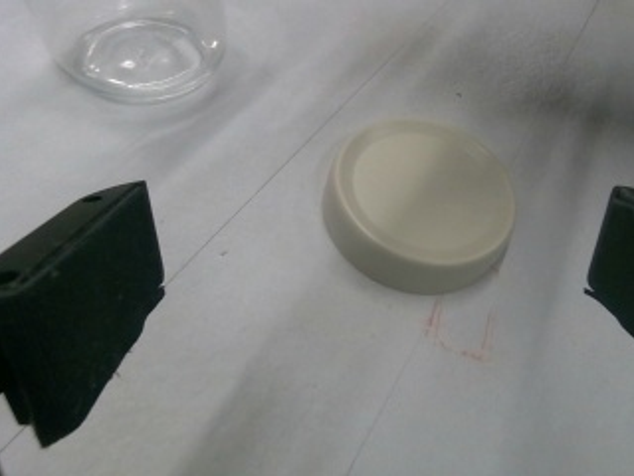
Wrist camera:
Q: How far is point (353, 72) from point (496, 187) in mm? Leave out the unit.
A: 111
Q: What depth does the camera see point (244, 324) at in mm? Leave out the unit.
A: 163
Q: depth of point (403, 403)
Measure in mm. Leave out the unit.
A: 152
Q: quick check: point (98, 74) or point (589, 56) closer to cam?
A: point (98, 74)
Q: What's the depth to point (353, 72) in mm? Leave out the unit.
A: 245
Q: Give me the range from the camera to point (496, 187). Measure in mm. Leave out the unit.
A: 183
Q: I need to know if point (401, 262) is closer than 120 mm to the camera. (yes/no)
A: No
